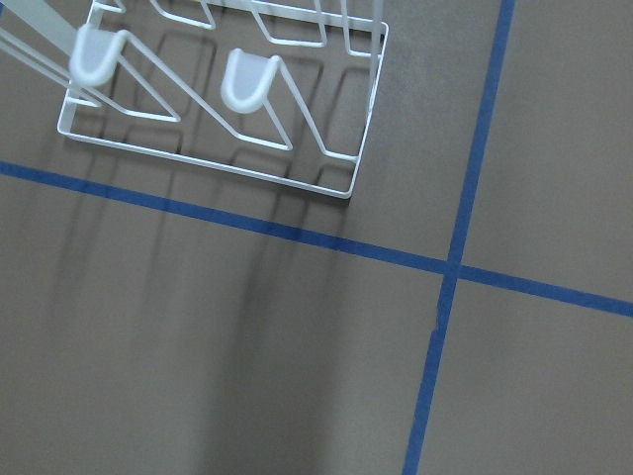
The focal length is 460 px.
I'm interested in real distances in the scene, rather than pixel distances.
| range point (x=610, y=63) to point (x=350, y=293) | 25.6 centimetres. |
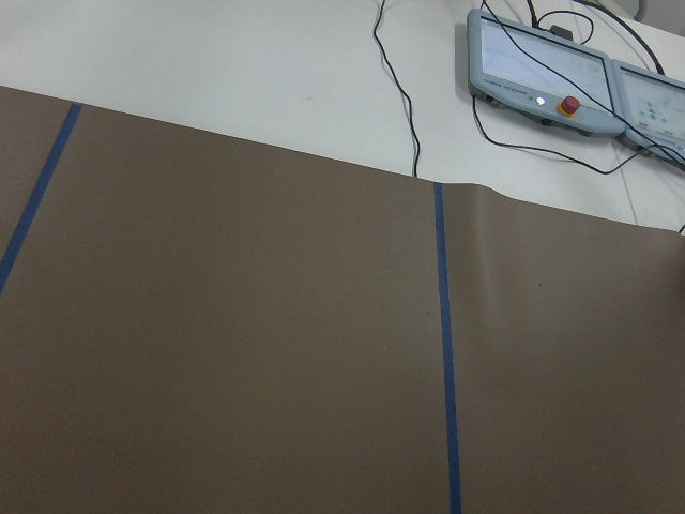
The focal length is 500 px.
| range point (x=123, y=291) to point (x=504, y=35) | 80.6 centimetres. |
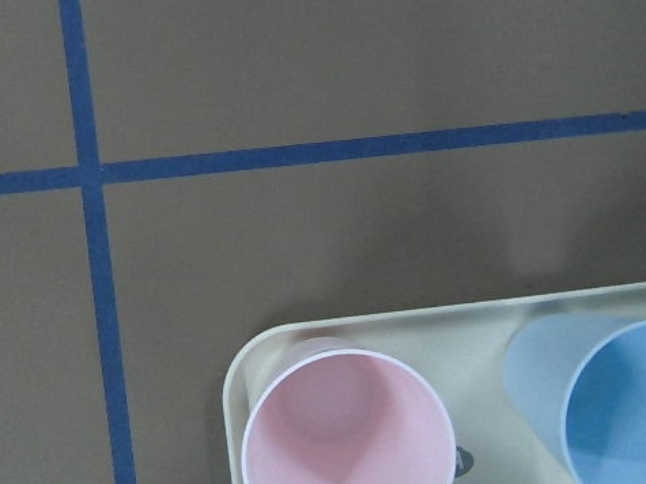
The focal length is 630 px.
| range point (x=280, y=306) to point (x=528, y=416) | 12.1 centimetres. |
